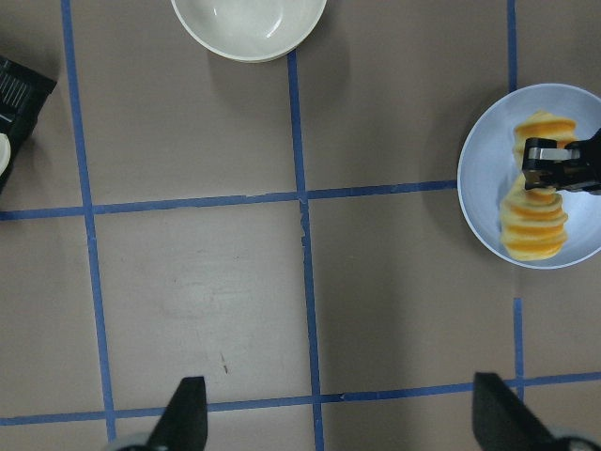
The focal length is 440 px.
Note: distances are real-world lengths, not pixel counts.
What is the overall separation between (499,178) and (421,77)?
0.14 metres

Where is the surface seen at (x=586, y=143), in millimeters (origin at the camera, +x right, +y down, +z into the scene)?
(219, -65, 336)

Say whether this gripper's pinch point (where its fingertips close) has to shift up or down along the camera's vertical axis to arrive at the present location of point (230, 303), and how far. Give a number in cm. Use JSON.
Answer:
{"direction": "down", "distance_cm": 3.1}

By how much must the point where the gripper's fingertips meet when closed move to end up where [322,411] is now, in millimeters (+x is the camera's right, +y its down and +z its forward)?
(11, 159, 353)

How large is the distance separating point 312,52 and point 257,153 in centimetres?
12.6

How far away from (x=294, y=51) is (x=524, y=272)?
36.4cm

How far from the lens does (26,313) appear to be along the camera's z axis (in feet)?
1.63

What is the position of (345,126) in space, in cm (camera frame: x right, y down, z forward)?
(4.7, -11.3, 48.7)

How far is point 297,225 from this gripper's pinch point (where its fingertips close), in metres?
0.34

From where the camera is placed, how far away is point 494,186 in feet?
1.62

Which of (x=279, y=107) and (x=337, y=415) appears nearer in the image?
(x=279, y=107)

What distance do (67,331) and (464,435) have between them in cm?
48.2

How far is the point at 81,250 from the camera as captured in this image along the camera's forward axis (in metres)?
0.49

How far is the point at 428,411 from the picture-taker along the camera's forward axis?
1.695 feet

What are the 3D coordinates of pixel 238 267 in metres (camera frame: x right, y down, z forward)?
(-0.074, 0.046, 0.497)

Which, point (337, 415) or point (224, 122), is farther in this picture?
point (337, 415)

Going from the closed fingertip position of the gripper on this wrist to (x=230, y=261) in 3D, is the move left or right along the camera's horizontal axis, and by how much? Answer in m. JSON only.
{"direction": "left", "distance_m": 0.095}

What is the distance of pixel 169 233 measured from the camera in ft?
1.61

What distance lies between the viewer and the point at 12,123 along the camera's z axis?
1.499 feet

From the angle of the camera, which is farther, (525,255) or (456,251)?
(456,251)

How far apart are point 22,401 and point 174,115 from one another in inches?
14.80

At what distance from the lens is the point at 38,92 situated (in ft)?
1.52

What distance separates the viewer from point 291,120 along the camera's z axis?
1.591 ft

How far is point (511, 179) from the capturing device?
49.5 cm

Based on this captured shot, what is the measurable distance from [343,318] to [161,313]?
20.9 cm
